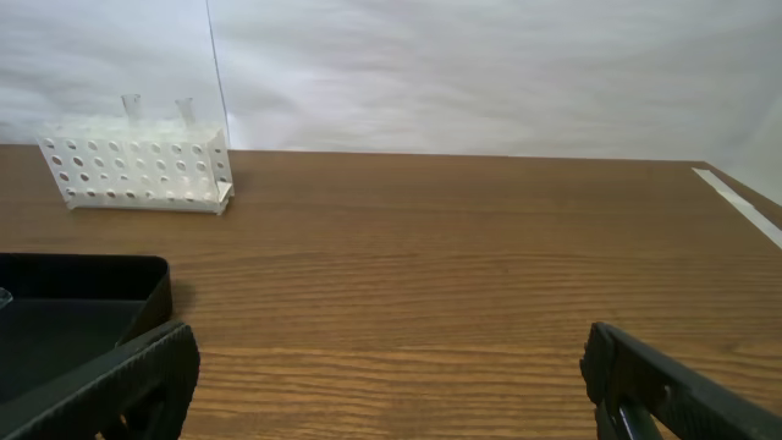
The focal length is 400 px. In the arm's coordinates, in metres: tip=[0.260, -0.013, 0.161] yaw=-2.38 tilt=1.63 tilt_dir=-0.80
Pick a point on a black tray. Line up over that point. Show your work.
Black tray: at (86, 280)
Going straight down, the gripper lands: below the picture
Gap right in the picture ≈ -0.256 m
Gap up in the picture ≈ 0.165 m
Picture right, in the arm's axes = (cos(yaw), sin(yaw)) = (cos(-2.38), sin(-2.38)) = (-0.724, -0.690)
Picture up, in the arm's axes = (-sin(yaw), cos(yaw)) = (0.690, -0.724)
Move = gap right * picture right + gap up * picture up = -0.256 * (-0.724, -0.690) + 0.165 * (0.690, -0.724) = (0.299, 0.057) m
Goal = tip + move = (0.260, -0.013) + (0.299, 0.057) = (0.559, 0.044) m
Distance to move = sqrt(0.299^2 + 0.057^2) = 0.304 m
Lined up before the move (within 0.02 m)? 0.304 >= 0.02, so no
